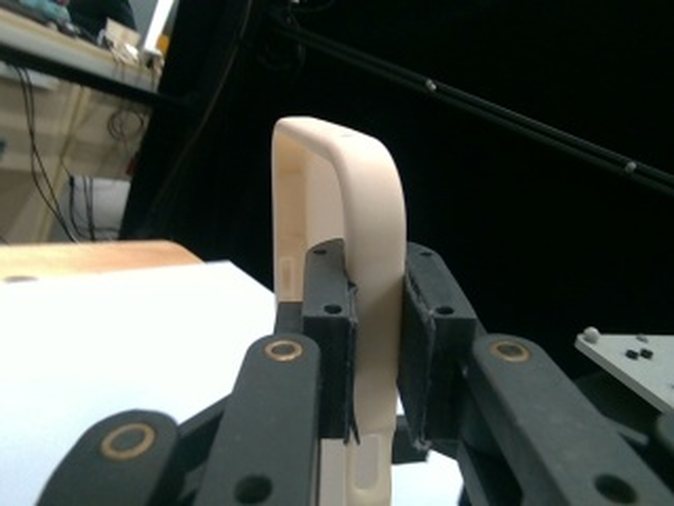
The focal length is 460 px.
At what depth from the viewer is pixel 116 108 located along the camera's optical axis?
151.4cm

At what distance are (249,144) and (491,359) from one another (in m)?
1.508

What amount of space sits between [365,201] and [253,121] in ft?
4.815

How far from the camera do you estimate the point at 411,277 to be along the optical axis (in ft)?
0.312

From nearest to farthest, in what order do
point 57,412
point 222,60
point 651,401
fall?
1. point 651,401
2. point 57,412
3. point 222,60

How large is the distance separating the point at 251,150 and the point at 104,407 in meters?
1.290

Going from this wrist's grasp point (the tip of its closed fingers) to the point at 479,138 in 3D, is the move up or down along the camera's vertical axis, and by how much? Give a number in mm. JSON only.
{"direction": "up", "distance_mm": 287}

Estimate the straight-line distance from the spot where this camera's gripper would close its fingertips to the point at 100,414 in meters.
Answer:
0.262

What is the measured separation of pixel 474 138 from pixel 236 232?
0.865 meters

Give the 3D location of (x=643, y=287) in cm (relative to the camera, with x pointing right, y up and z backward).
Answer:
(65.8, -7.5, -99.5)

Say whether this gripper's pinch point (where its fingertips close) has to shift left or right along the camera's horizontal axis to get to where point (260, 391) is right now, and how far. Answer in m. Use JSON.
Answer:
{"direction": "left", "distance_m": 0.017}

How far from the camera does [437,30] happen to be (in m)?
1.153

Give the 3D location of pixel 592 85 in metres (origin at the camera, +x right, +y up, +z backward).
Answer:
(0.557, 0.365, -1.004)

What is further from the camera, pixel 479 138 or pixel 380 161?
pixel 479 138

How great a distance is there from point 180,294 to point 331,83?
101.9 cm

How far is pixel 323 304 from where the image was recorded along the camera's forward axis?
0.272 feet

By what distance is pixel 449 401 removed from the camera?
0.082 metres

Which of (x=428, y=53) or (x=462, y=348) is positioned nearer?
(x=462, y=348)

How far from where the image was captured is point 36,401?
0.281m

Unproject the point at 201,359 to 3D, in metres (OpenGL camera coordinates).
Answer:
(-0.120, -0.093, -0.398)

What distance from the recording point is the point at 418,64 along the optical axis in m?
1.178

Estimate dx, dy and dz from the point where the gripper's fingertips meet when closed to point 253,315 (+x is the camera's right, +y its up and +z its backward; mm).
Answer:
(-100, -62, -397)

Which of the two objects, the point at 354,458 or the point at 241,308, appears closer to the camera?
the point at 354,458

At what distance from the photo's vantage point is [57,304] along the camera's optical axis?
0.375 metres

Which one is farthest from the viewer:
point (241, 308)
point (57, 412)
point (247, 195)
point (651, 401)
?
point (247, 195)

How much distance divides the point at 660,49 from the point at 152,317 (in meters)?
1.096

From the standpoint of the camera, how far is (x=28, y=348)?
0.317 meters
